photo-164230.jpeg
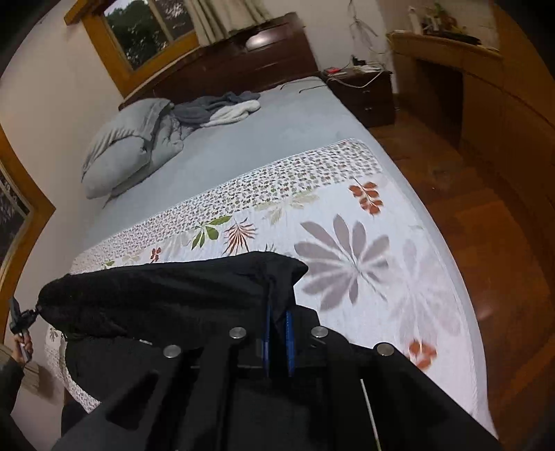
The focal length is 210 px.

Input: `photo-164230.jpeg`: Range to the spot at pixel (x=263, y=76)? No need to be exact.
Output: Approx. 1.3 metres
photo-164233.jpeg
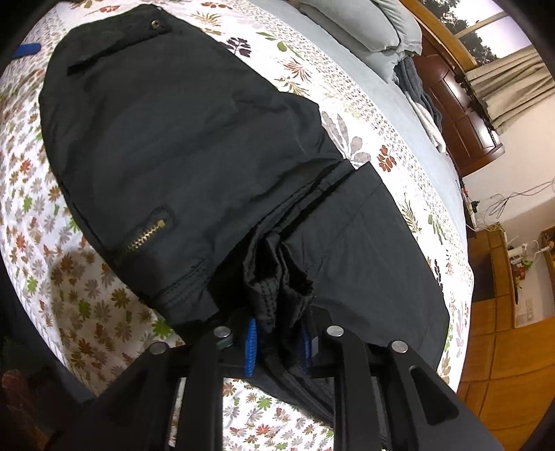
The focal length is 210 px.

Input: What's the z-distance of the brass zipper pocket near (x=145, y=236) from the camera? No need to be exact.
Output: Approx. 0.1 metres
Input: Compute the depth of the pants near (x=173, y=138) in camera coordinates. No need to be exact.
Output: Approx. 0.1 metres
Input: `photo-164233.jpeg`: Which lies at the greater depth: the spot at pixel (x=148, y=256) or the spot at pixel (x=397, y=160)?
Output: The spot at pixel (x=397, y=160)
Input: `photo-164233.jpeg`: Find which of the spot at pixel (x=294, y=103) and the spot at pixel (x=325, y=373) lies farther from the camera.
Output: The spot at pixel (x=294, y=103)
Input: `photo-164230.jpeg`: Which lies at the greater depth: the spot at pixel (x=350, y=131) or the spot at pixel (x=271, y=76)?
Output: The spot at pixel (x=271, y=76)
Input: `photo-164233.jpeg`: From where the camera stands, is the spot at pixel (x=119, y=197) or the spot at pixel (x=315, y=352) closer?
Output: The spot at pixel (x=315, y=352)
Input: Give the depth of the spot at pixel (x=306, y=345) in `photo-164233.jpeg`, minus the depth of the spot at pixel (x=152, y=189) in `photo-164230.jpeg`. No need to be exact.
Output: -0.9 metres
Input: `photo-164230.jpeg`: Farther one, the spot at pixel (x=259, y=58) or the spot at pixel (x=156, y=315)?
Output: The spot at pixel (x=259, y=58)
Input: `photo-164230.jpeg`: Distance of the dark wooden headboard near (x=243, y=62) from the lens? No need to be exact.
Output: Approx. 1.2 metres
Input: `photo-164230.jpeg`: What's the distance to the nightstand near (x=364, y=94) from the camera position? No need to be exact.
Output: Approx. 1.2 metres
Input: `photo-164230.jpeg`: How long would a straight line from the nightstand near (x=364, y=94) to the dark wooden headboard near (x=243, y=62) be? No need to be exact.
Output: Approx. 1.0 metres
